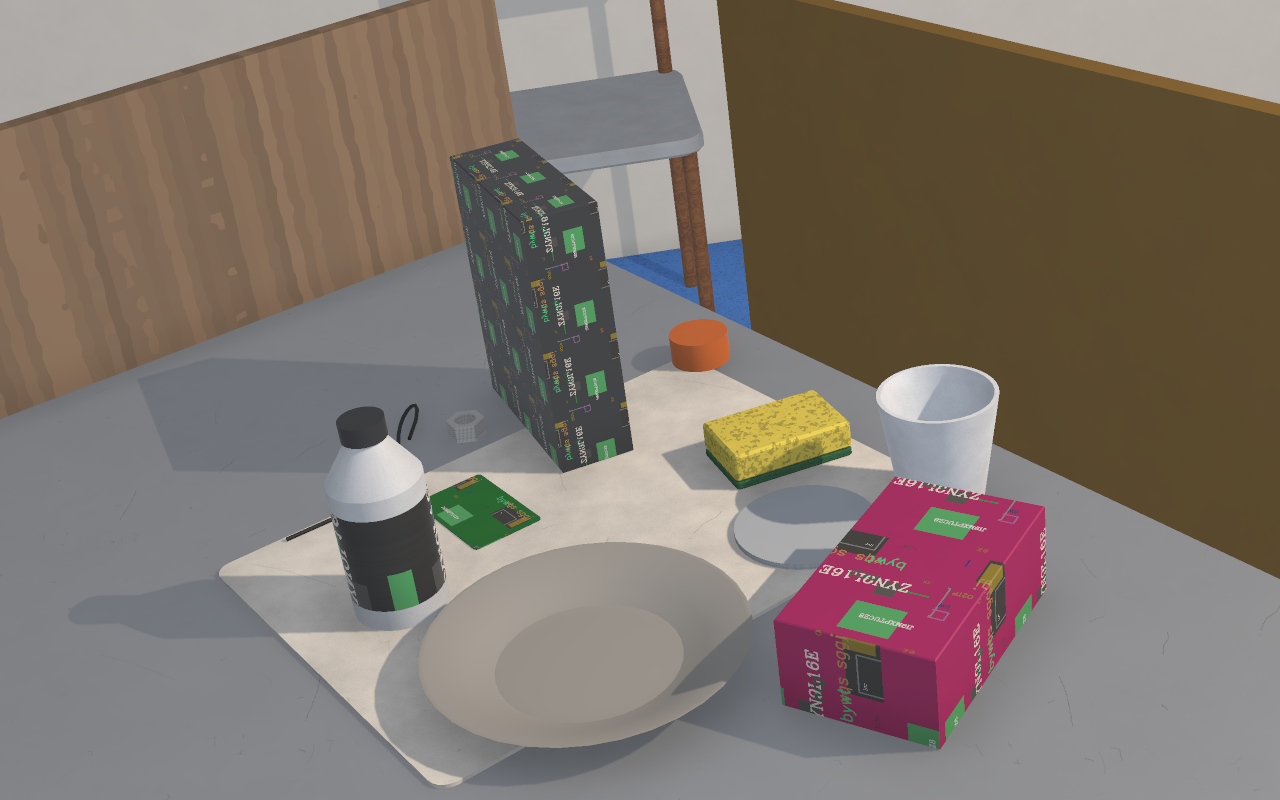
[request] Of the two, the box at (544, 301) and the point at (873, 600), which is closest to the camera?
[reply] the point at (873, 600)
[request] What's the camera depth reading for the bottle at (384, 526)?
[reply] 107.0 cm
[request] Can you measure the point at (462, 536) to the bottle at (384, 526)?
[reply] 13.0 cm
